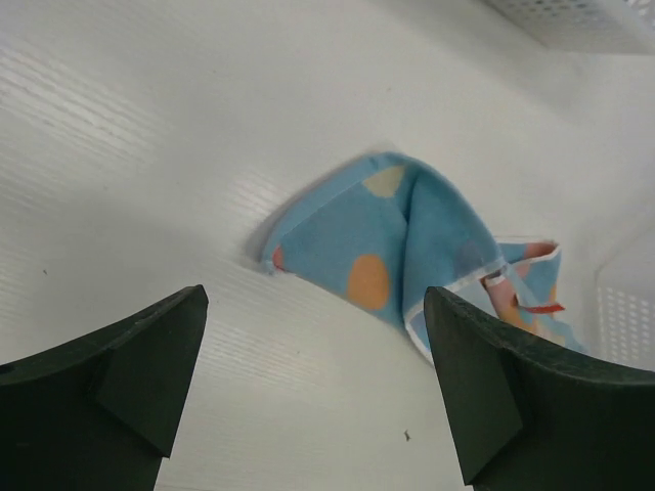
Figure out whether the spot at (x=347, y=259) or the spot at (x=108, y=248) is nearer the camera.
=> The nearer one is the spot at (x=108, y=248).
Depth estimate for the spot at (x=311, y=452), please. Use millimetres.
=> Estimated at 315 millimeters.
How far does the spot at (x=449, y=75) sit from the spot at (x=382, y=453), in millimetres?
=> Best guess: 329 millimeters.
